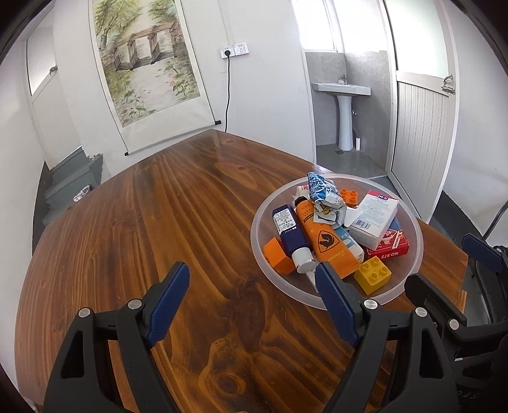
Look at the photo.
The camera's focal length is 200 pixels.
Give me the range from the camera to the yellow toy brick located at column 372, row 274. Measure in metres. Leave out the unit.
0.169

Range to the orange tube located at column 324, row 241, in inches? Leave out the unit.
7.5

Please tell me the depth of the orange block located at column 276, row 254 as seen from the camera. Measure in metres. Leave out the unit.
0.204

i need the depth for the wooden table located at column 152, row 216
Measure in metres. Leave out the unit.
0.375

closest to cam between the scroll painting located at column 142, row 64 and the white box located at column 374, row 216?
white box

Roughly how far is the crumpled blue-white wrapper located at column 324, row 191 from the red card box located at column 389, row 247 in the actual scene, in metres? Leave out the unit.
0.107

